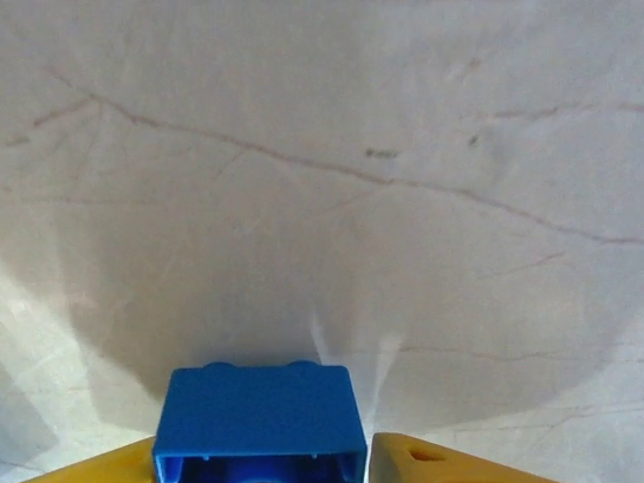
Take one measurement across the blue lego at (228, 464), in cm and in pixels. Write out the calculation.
Actual span ≈ 3.3 cm
Endpoints: (155, 464), (364, 464)
Span in the image = 364 - 155 = 209 px
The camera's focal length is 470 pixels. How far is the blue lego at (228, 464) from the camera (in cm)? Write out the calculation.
Depth = focal length * actual span / span in the image = 470 * 3.3 / 209 = 7.4 cm
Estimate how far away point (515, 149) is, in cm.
7.0
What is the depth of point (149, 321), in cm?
8.5
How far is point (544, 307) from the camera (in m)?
0.084
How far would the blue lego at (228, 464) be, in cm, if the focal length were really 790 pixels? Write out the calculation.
Depth = focal length * actual span / span in the image = 790 * 3.3 / 209 = 12.5 cm
